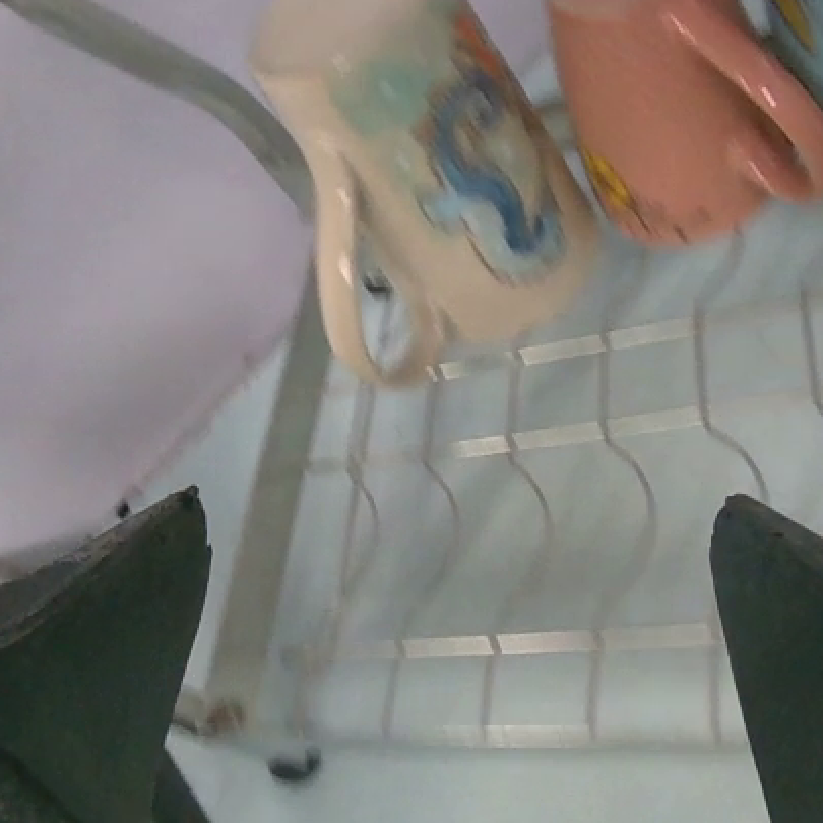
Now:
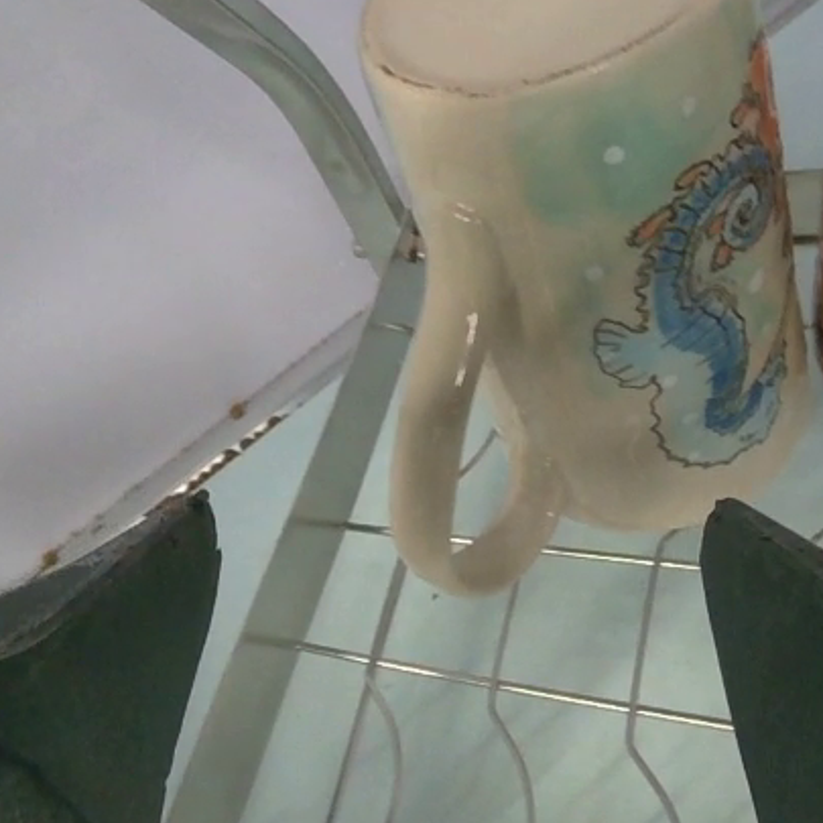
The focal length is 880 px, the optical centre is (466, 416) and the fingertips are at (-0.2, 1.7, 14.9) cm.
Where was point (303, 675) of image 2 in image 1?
[309, 488]
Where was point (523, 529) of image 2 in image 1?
[421, 341]
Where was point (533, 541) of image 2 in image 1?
[429, 347]
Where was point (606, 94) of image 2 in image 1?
[369, 54]
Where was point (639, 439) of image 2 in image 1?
[473, 269]
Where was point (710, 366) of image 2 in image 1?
[495, 206]
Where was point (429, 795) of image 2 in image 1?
[411, 549]
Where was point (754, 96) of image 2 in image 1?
[465, 43]
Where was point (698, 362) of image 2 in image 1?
[487, 207]
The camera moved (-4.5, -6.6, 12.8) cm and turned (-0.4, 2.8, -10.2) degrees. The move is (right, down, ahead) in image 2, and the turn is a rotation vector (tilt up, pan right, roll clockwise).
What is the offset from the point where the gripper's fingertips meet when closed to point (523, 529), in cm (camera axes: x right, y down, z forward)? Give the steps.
Match in image 1: (421, 341)
Lens distortion: small
With the camera's turn undone = (421, 341) rotated by (0.4, -2.8, 10.2) degrees = (393, 324)
Shift in y = 324 - 529 = -205 px
Pixels from centre = 324 - 416 = -92 px
Depth = (focal length * move down - pixels from centre * move ahead) / shift = (880 * (-6.6) - (-92) * 12.8) / (-205) = (-5808 - (-1177.6)) / (-205) = -4630.4 / (-205) = 22.6 cm
Right of the camera = (x - centre x) * depth / focal length = (523 - 466) * 22.6 / 880 = 1.5 cm
Down from the camera = (y - centre y) * depth / focal length = (529 - 416) * 22.6 / 880 = 2.9 cm
From the fingertips = (right, down, depth) - fingertips = (1.5, 2.9, 22.6) - (-0.2, 1.7, 14.9) = (1.7, 1.2, 7.7) cm
If I closed now, would that point be between the fingertips? no
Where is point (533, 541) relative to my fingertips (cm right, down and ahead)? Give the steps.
Match in image 1: (429, 347)
Lens distortion: small
With the camera's turn undone = (429, 347) rotated by (0.4, -2.8, 10.2) degrees = (399, 331)
Shift in y = 331 - 541 = -210 px
Pixels from centre = 331 - 416 = -85 px
Depth = (focal length * move down - pixels from centre * move ahead) / shift = (880 * (-6.6) - (-85) * 12.8) / (-210) = (-5808 - (-1088)) / (-210) = -4720 / (-210) = 22.5 cm
Right of the camera = (x - centre x) * depth / focal length = (533 - 466) * 22.5 / 880 = 1.7 cm
Down from the camera = (y - centre y) * depth / focal length = (541 - 416) * 22.5 / 880 = 3.2 cm
From the fingertips = (right, down, depth) - fingertips = (1.7, 3.2, 22.5) - (-0.2, 1.7, 14.9) = (1.9, 1.5, 7.6) cm
If I closed now, would that point be between the fingertips? no
